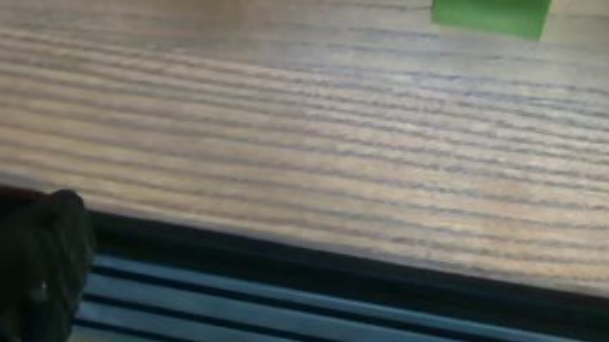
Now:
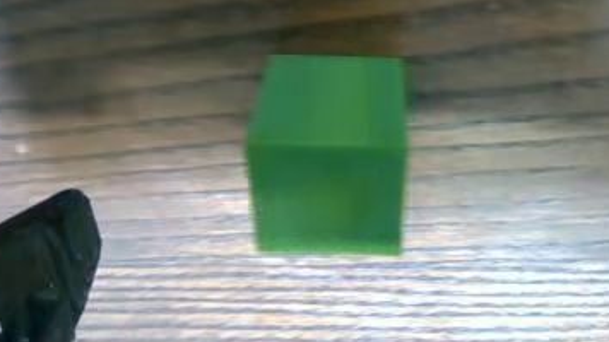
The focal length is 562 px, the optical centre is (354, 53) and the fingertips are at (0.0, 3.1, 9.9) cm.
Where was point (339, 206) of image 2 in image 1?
out of view
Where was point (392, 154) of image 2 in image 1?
out of view
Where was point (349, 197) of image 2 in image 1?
out of view
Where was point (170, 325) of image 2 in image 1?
[298, 131]
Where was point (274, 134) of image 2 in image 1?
out of view
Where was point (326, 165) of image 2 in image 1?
out of view
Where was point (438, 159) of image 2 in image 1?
[561, 0]
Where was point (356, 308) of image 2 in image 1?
[457, 135]
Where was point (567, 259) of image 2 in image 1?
out of view
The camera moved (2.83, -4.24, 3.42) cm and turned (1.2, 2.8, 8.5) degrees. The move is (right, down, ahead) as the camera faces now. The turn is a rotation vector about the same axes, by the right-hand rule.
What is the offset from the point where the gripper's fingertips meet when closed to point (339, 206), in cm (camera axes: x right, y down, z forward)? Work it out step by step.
Same point in image 1: out of view, so can't triangulate
Depth: about 9.2 cm
Right of the camera = (x - centre x) * depth / focal length = (339 - 354) * 9.2 / 562 = -0.2 cm
Down from the camera = (y - centre y) * depth / focal length = (206 - 53) * 9.2 / 562 = 2.5 cm
From the fingertips = (right, down, depth) - fingertips = (-0.2, 2.5, 9.2) - (0.0, 3.1, 9.9) = (-0.2, -0.6, -0.7) cm
If I closed now, would that point be between the fingertips? yes
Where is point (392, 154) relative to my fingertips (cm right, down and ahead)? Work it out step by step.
Same point in image 1: out of view, so can't triangulate
Depth: about 8.7 cm
Right of the camera = (x - centre x) * depth / focal length = (392 - 354) * 8.7 / 562 = 0.6 cm
Down from the camera = (y - centre y) * depth / focal length = (154 - 53) * 8.7 / 562 = 1.6 cm
From the fingertips = (right, down, depth) - fingertips = (0.6, 1.6, 8.7) - (0.0, 3.1, 9.9) = (0.6, -1.5, -1.2) cm
If I closed now, would that point be between the fingertips? no
